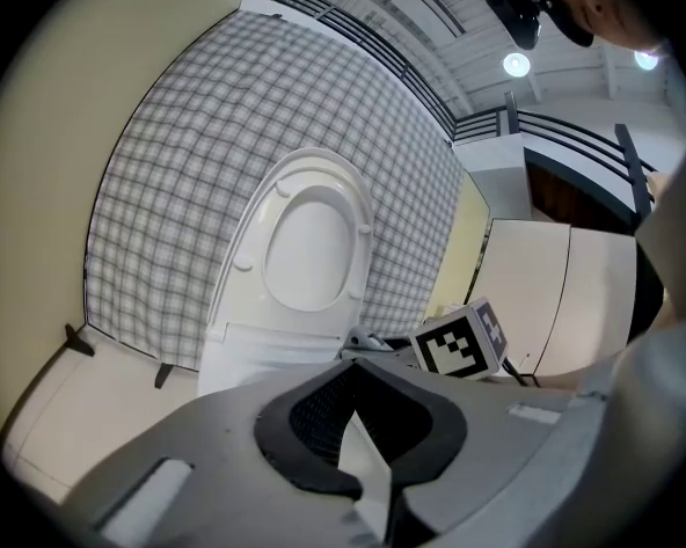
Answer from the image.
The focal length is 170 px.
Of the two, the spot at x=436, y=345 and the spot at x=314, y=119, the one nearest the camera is the spot at x=436, y=345.
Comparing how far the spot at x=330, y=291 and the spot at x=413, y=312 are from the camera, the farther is the spot at x=413, y=312.
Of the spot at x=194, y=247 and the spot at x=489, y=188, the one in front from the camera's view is the spot at x=194, y=247.
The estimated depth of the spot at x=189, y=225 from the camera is four hundred seventy-seven millimetres.
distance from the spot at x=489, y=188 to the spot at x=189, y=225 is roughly three thousand sixty-seven millimetres
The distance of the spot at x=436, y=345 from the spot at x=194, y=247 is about seven hundred nineteen millimetres.
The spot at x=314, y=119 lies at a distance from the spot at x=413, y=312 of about one thousand two hundred six millimetres.
